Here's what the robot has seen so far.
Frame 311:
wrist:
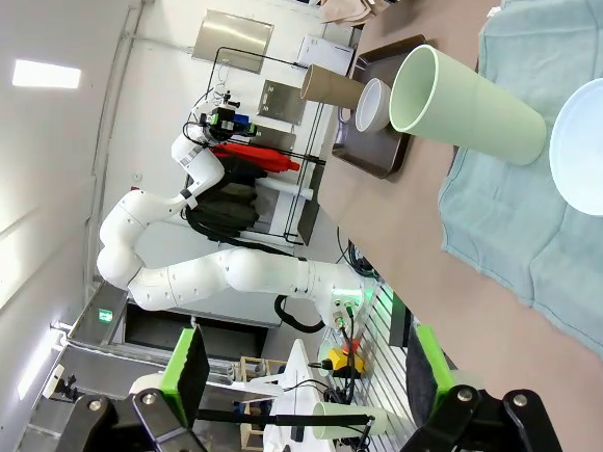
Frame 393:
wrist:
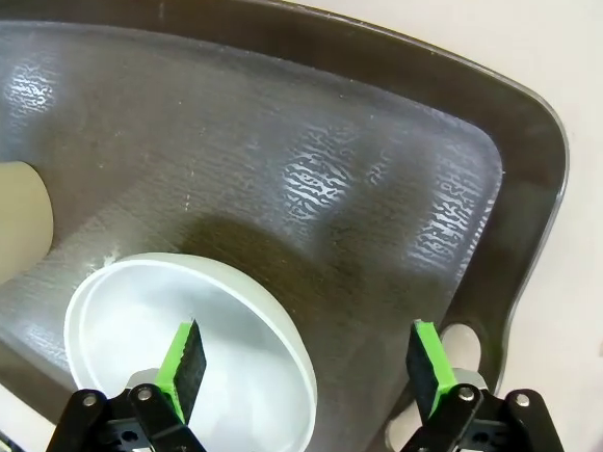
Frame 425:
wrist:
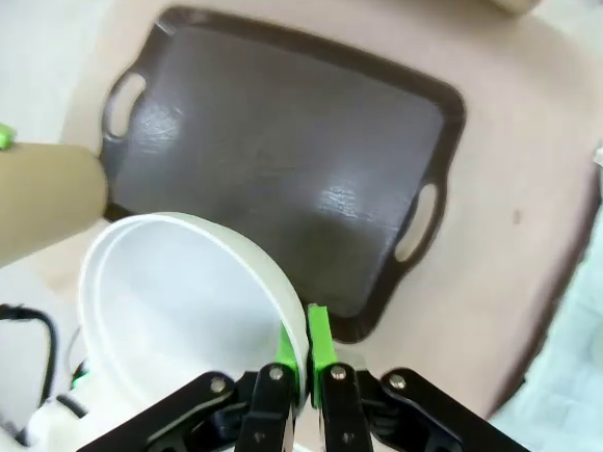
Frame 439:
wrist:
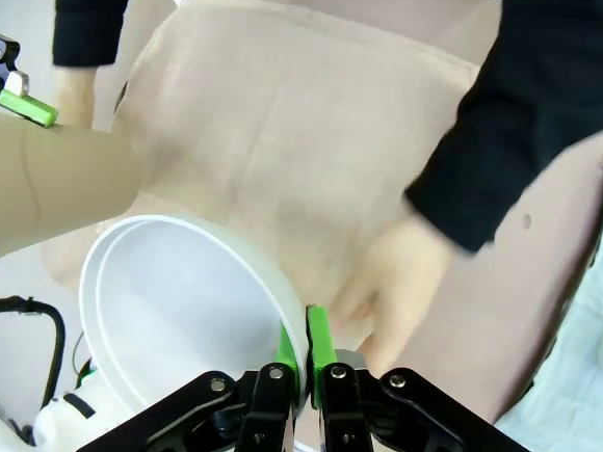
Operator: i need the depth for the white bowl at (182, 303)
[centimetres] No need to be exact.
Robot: Seen from the camera, the white bowl at (182, 303) lies at a depth of 16 centimetres.
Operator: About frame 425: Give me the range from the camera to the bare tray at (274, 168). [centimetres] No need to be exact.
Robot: In camera coordinates, the bare tray at (274, 168) has a depth of 41 centimetres.
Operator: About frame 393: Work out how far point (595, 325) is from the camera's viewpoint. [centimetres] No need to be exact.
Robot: Point (595, 325) has a depth from the camera of 16 centimetres.
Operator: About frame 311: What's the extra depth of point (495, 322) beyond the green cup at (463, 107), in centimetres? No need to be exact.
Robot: Depth-wise, point (495, 322) exceeds the green cup at (463, 107) by 8 centimetres.
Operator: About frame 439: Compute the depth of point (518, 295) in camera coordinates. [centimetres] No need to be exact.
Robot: The z-distance from the camera to point (518, 295) is 36 centimetres.
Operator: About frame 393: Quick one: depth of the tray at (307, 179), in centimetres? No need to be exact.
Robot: The distance from the camera to the tray at (307, 179) is 16 centimetres.
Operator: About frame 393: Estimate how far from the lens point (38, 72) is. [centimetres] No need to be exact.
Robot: Point (38, 72) appears at a camera distance of 17 centimetres.
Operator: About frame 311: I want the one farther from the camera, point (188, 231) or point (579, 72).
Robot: Of point (188, 231) and point (579, 72), the one with the larger depth is point (188, 231).
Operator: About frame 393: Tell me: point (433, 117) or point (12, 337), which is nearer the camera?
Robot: Between point (433, 117) and point (12, 337), the lens is nearest to point (433, 117).
